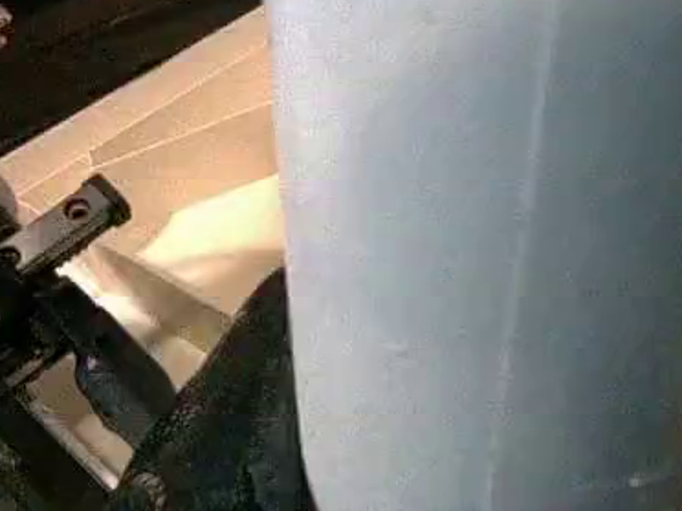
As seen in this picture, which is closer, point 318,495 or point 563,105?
point 563,105

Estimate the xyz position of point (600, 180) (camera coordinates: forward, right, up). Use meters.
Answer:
(0.044, 0.016, 0.005)

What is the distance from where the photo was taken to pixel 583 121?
4.2 cm

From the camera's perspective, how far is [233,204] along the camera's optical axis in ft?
1.163

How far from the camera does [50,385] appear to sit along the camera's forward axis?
0.299 metres

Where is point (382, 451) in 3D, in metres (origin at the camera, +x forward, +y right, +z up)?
(0.062, 0.004, -0.017)

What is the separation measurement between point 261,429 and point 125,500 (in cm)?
1.4

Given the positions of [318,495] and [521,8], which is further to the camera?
[318,495]

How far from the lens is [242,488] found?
6.8 cm

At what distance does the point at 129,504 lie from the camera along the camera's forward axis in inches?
2.70

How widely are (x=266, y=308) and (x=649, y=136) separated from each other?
5.4cm

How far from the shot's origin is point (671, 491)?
5.9 cm

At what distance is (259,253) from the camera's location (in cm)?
30.7

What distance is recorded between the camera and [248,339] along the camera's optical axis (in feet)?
0.268

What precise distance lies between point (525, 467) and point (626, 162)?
27 mm

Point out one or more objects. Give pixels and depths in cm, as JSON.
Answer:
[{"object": "leg", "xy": [572, 204], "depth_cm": 4.5}]

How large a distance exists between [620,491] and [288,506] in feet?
0.105

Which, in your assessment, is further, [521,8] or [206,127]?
[206,127]
